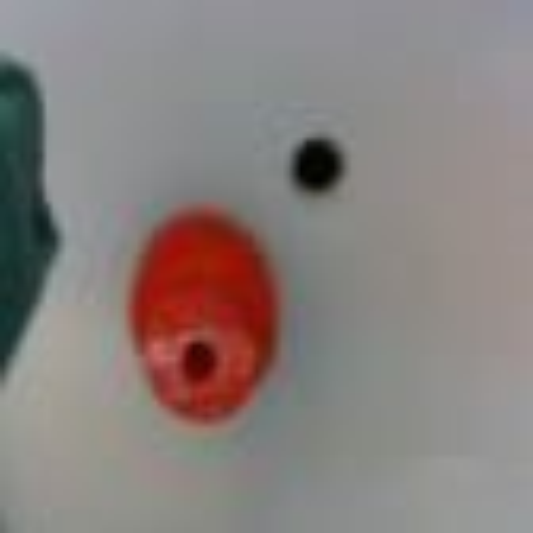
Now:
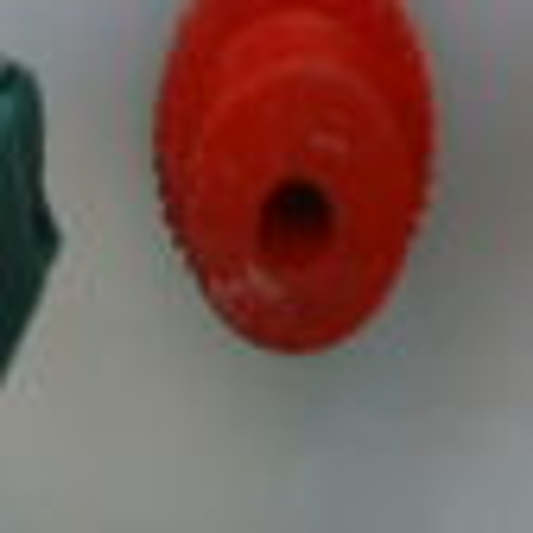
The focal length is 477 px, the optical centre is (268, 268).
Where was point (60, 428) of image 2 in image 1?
[121, 425]
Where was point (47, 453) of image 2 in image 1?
[105, 451]
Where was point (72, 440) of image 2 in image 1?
[134, 437]
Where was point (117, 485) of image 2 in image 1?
[177, 481]
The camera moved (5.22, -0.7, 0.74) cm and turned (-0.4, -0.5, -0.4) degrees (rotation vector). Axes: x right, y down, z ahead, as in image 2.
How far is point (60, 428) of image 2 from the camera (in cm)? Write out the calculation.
In image 1: (121, 425)
Lens distortion: too large to triangulate
Depth ≈ 34.6 cm
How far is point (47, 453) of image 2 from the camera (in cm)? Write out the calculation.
In image 1: (105, 451)
Lens distortion: too large to triangulate
Depth ≈ 35.6 cm
